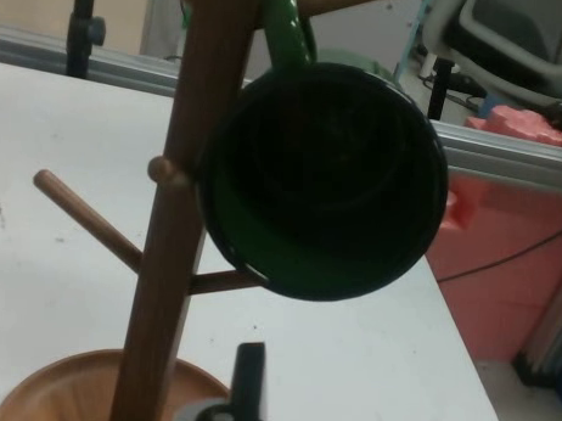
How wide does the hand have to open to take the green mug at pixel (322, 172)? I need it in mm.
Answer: ~88 mm
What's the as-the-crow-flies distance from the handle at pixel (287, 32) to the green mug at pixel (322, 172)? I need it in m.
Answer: ~0.107 m
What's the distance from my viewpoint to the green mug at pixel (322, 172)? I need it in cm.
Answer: ~35.4 cm
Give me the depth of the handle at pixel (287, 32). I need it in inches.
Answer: ~10.1 in
